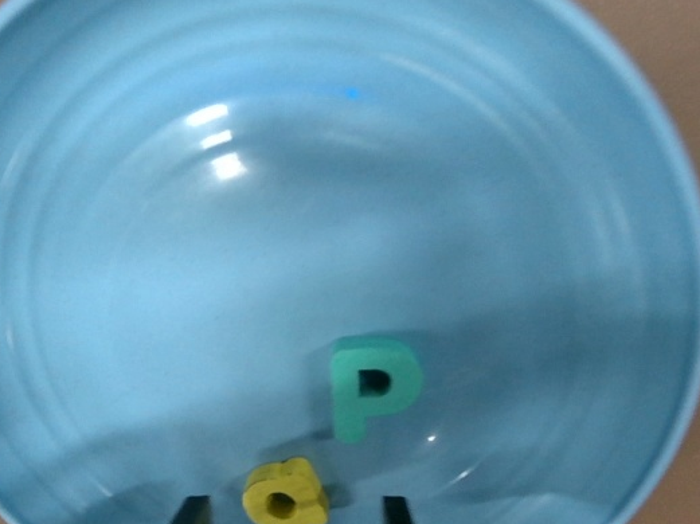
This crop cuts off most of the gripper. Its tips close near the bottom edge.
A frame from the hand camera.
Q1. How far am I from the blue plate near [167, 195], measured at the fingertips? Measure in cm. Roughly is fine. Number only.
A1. 11

